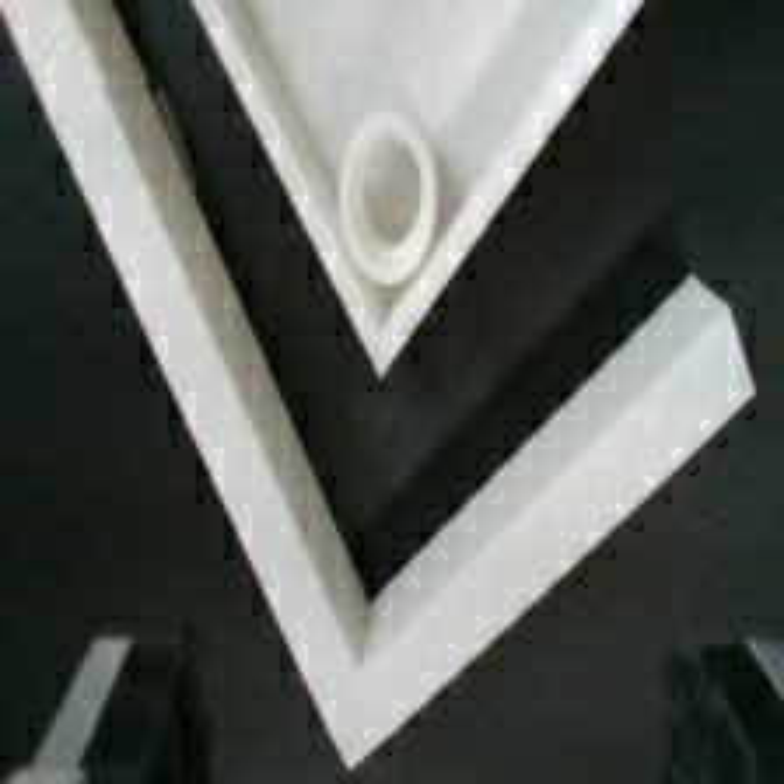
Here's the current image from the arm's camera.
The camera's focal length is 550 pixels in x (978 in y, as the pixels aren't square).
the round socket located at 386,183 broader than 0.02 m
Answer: yep
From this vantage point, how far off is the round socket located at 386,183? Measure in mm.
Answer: 210
